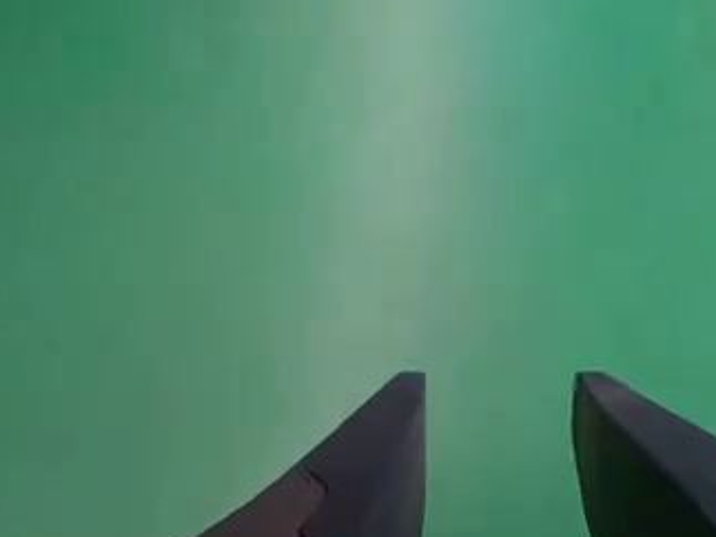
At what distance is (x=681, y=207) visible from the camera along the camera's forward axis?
0.617ft

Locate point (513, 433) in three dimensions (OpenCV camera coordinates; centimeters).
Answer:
(3.6, 3.8, 16.4)

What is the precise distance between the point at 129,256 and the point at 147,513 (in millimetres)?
63

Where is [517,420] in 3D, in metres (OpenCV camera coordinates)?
(0.038, 0.036, 0.165)

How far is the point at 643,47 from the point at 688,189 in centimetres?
5.1

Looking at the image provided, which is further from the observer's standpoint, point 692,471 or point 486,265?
point 486,265

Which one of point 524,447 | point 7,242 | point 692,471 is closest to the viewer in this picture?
point 692,471

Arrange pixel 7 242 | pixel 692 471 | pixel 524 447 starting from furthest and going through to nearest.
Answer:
pixel 7 242 > pixel 524 447 > pixel 692 471

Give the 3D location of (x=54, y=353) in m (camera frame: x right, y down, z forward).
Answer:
(-0.070, 0.020, 0.178)

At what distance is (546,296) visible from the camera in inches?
7.03

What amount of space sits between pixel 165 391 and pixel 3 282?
0.050 metres

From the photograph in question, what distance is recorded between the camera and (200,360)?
0.577 ft

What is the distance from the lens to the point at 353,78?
210mm

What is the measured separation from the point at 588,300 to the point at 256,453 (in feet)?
0.289

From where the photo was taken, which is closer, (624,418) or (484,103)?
(624,418)

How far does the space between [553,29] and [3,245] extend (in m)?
0.162

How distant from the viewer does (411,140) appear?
0.200 m

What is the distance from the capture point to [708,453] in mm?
73

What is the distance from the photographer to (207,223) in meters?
0.192

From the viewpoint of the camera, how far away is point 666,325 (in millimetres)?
174

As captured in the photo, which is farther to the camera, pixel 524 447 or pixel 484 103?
pixel 484 103

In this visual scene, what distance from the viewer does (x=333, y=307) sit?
0.591 ft

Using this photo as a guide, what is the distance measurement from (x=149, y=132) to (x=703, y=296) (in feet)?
0.501
